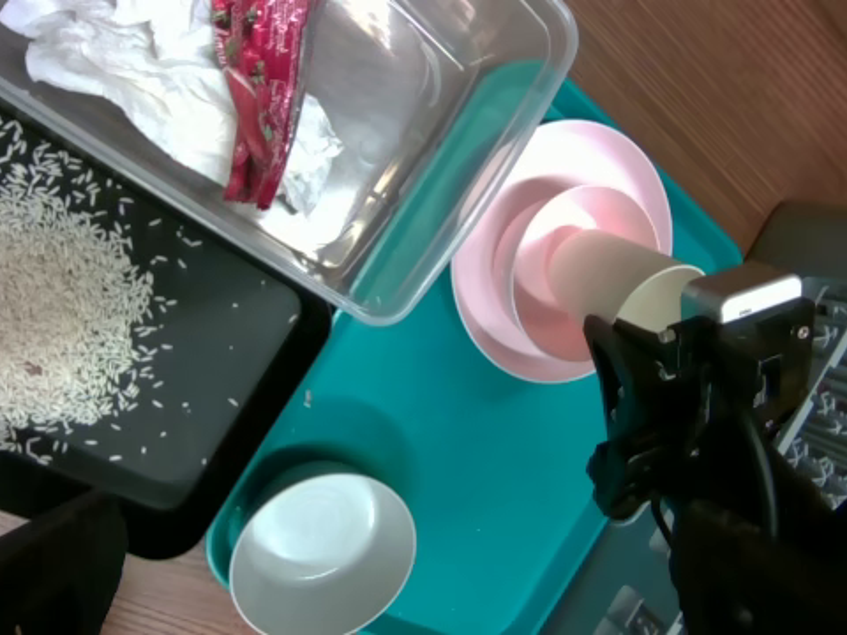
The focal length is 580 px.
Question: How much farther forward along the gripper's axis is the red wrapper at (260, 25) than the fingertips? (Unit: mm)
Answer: 247 mm.

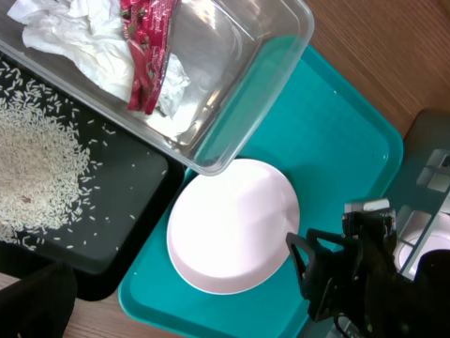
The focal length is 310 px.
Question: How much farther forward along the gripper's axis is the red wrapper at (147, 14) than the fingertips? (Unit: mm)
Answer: 248 mm.

